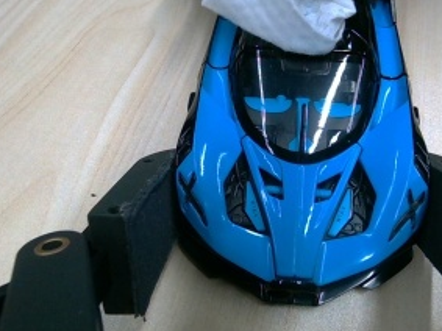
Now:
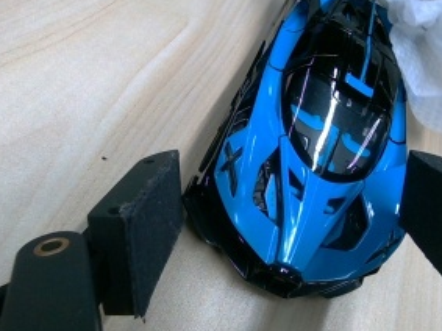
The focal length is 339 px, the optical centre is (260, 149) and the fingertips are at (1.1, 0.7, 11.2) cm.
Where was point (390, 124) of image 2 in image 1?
[377, 62]
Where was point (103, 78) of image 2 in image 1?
[81, 117]
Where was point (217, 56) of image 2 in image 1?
[190, 56]
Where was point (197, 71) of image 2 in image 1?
[172, 77]
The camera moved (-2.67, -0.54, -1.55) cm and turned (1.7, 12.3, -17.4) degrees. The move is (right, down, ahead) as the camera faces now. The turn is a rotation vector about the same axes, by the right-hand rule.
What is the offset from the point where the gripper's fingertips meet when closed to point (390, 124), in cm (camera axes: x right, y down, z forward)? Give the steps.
Match in image 1: (377, 62)
Lens distortion: small
Without the rotation = (377, 62) rotated by (-1.7, -12.3, 17.4) degrees = (318, 103)
Disparity in x = 318 - 390 = -72 px
Pixels from centre = 318 - 260 = 58 px
Depth = (focal length · move right - pixels from centre · move ahead) / disparity = (339 · (-2.67) - 58 · (-1.55)) / (-72) = (-905.13 - (-89.9)) / (-72) = -815.23 / (-72) = 11.3 cm
Right of the camera = (x - centre x) · depth / focal length = (390 - 260) · 11.3 / 339 = 4.3 cm
Down from the camera = (y - centre y) · depth / focal length = (124 - 149) · 11.3 / 339 = -0.8 cm
Offset = (right, down, depth) - fingertips = (4.3, -0.8, 11.3) - (1.1, 0.7, 11.2) = (3.2, -1.5, 0.1) cm
Between the fingers? maybe
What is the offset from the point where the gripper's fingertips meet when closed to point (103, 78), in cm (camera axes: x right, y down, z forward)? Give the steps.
Match in image 1: (81, 117)
Lens distortion: small
Without the rotation = (81, 117) rotated by (-1.7, -12.3, 17.4) degrees = (-3, 51)
Disparity in x = -3 - 103 = -106 px
Pixels from centre = -3 - 260 = -263 px
Depth = (focal length · move right - pixels from centre · move ahead) / disparity = (339 · (-2.67) - (-263) · (-1.55)) / (-106) = (-905.13 - 407.65) / (-106) = -1312.78 / (-106) = 12.4 cm
Right of the camera = (x - centre x) · depth / focal length = (103 - 260) · 12.4 / 339 = -5.7 cm
Down from the camera = (y - centre y) · depth / focal length = (78 - 149) · 12.4 / 339 = -2.6 cm
Offset = (right, down, depth) - fingertips = (-5.7, -2.6, 12.4) - (1.1, 0.7, 11.2) = (-6.8, -3.3, 1.2) cm
Between the fingers? no
